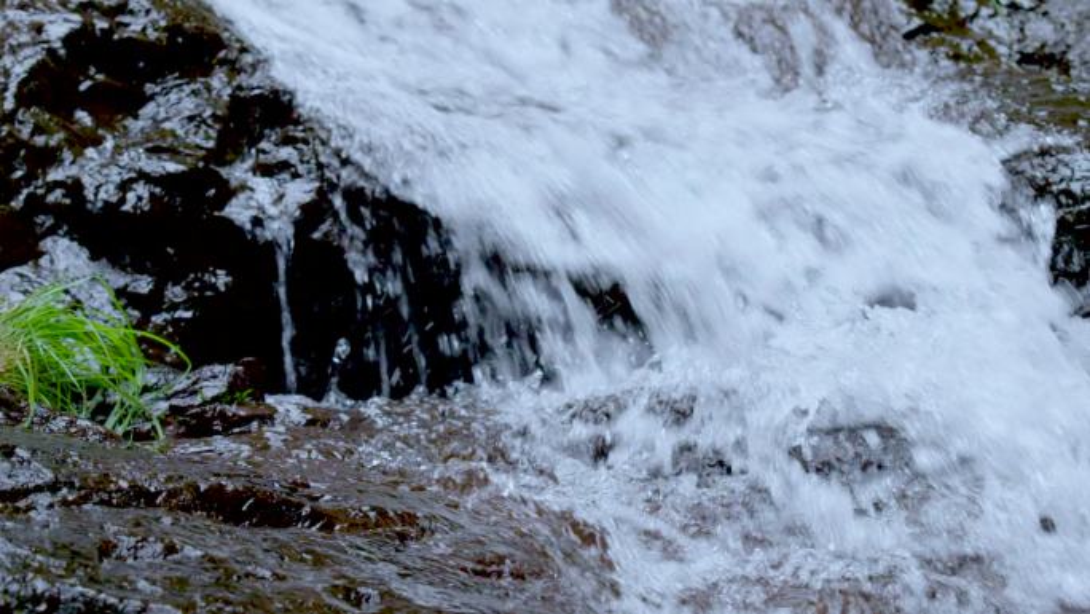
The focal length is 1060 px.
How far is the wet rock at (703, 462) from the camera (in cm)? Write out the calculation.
Opposite edges: (672, 456), (734, 473)
Physical size ≈ 21.3 cm
Size in the image = √((734 - 672)² + (473 - 456)²) = 64 px
Depth = focal length × physical size / size in the image = 1060 × 21.3 / 64 = 352.8 cm
